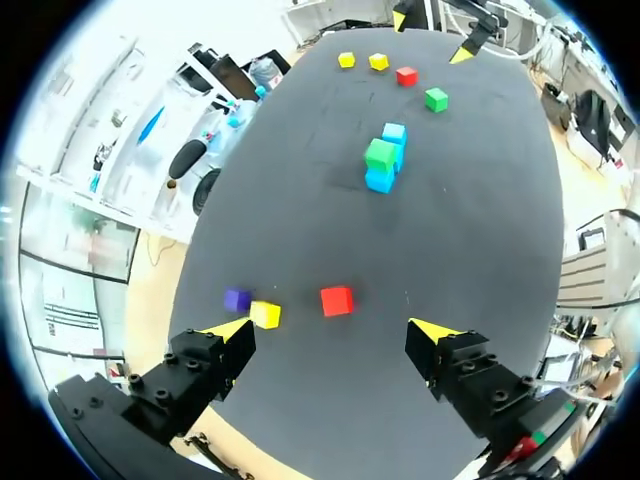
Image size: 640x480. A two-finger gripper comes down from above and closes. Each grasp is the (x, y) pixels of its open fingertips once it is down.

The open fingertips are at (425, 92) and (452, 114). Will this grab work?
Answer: Yes

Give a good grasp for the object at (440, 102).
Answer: [[421, 94], [445, 115]]

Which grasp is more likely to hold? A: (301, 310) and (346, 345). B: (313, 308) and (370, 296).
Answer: B

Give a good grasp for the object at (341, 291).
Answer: [[321, 303], [360, 298]]

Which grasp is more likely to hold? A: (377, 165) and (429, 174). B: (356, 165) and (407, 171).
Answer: B

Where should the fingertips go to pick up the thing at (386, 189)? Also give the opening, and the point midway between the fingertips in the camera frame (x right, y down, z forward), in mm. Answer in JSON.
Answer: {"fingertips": [[357, 155], [410, 173]], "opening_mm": 79, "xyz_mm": [71, -108, 260]}

